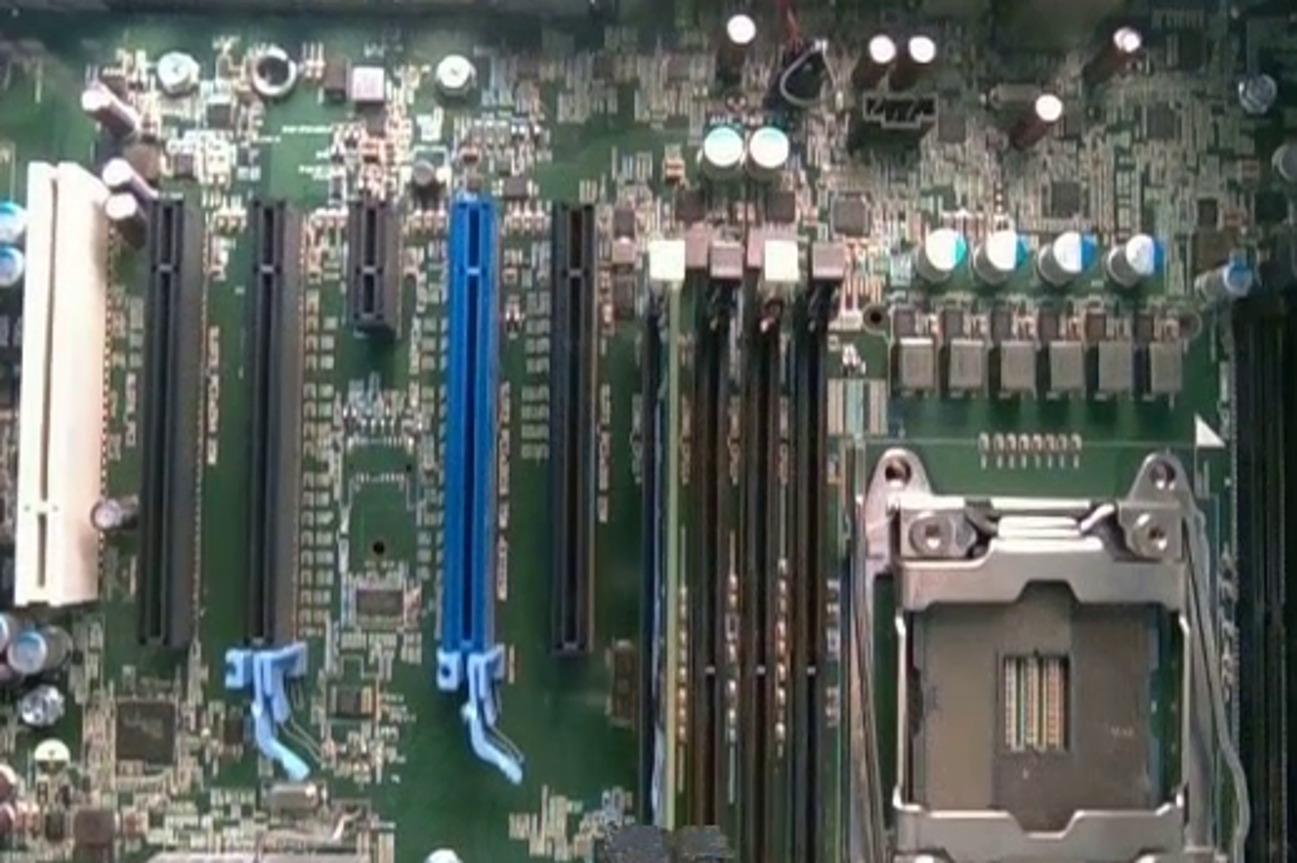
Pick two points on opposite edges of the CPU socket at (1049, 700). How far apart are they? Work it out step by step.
Actual size ≈ 7.5 cm
Edges: (849, 697), (1205, 704)
Size in the image = √((1205 - 849)² + (704 - 697)²) = 356 px
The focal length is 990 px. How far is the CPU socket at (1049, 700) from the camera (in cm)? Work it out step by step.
Depth = focal length × actual size / size in the image = 990 × 7.5 / 356 = 20.9 cm
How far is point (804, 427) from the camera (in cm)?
20.4
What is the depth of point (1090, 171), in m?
0.210
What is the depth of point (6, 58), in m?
0.207
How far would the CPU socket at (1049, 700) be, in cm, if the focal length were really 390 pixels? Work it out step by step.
Depth = focal length × actual size / size in the image = 390 × 7.5 / 356 = 8.2 cm
